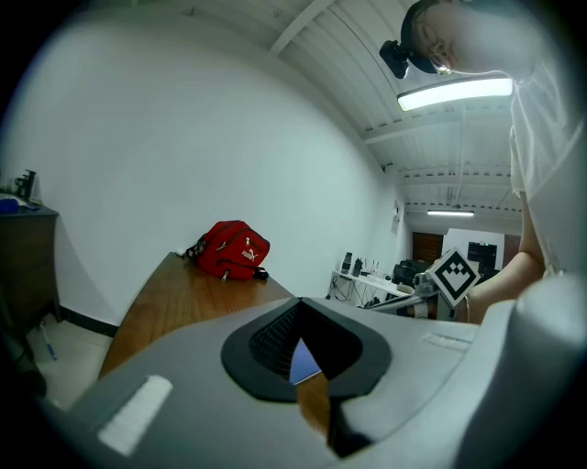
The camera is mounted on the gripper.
| the spot at (307, 245) / the notebook at (304, 362) distance (feet) | 3.5 |
| the spot at (389, 259) / the spot at (288, 184) distance (feet) | 7.8 |
| lens-to-spot at (389, 259) distance (feet) | 7.6 |
